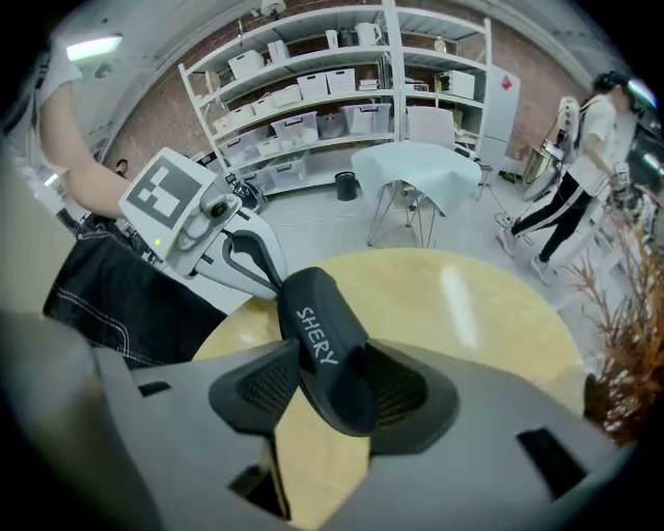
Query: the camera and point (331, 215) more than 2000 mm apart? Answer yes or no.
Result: No
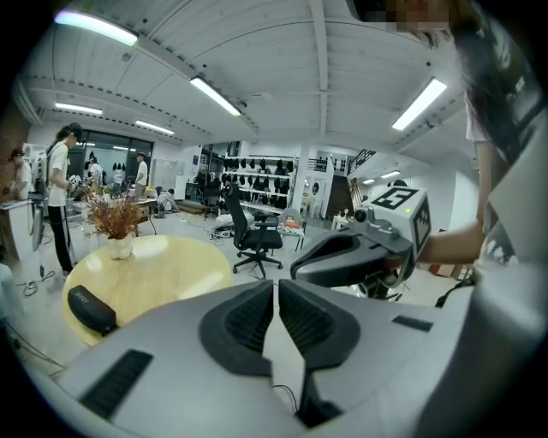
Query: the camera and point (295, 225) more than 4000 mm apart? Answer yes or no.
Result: No
